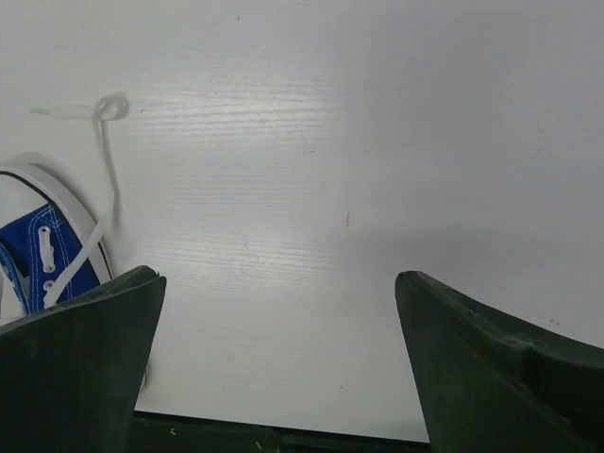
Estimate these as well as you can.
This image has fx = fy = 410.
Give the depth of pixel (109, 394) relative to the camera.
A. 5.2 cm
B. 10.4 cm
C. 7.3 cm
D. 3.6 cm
B
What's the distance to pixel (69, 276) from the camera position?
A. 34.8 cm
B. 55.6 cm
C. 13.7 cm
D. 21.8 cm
A
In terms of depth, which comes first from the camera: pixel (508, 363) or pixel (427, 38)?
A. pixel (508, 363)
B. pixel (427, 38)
A
